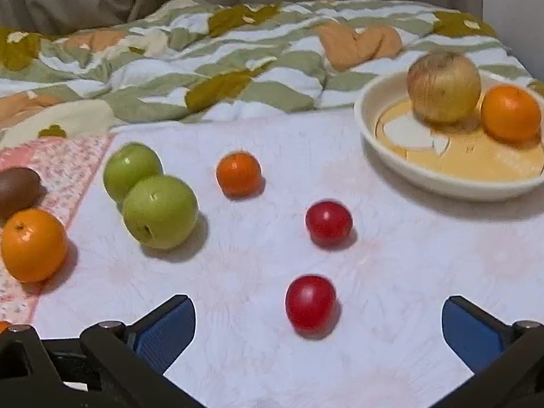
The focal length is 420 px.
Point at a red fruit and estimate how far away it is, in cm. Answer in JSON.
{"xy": [311, 305], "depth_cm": 23.1}
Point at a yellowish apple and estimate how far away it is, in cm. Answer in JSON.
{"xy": [445, 87], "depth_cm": 34.3}
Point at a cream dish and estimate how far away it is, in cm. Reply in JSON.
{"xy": [506, 188], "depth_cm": 27.3}
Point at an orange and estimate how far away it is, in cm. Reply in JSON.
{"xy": [512, 113], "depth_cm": 33.7}
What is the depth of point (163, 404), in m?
0.061
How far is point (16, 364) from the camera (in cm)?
7.0
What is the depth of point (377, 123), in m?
0.382
